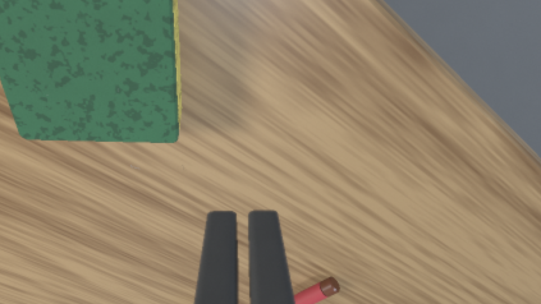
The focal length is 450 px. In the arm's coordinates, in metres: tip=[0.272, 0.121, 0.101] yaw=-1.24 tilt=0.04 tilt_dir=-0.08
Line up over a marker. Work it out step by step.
Marker: at (310, 296)
Spot straight below the gripper: (233, 8)
Error right in the image ≈ 0.050 m
Error up in the image ≈ -0.214 m
Image right, in the arm's axes = (cos(yaw), sin(yaw)) = (cos(-1.24), sin(-1.24)) = (0.325, -0.946)
Image up, in the arm's axes = (-sin(yaw), cos(yaw)) = (0.946, 0.325)
Move = error right * image right + error up * image up = 0.050 * (0.325, -0.946) + (-0.214) * (0.946, 0.325) = (-0.186, -0.117) m
Target = tip + move = (0.272, 0.121) + (-0.186, -0.117) = (0.086, 0.004) m
Length of the move = sqrt((-0.186)^2 + (-0.117)^2) = 0.220 m
Already lined up (within 0.02 m)? 0.220 >= 0.02, so no
